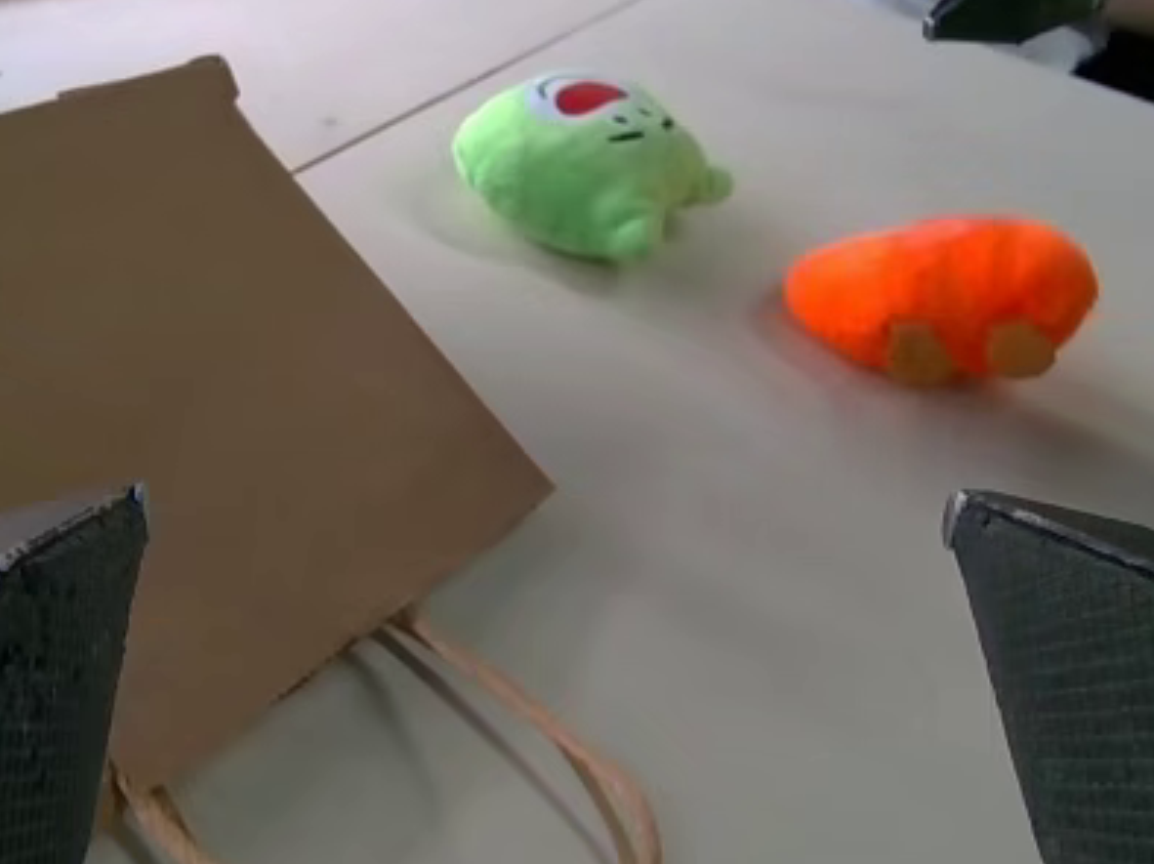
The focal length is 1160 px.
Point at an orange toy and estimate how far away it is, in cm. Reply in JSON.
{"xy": [941, 300], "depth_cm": 36.8}
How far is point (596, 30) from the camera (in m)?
0.597
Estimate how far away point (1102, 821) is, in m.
0.078
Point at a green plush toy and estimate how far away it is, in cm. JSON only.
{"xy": [578, 159], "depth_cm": 39.9}
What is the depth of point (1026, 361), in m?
0.371
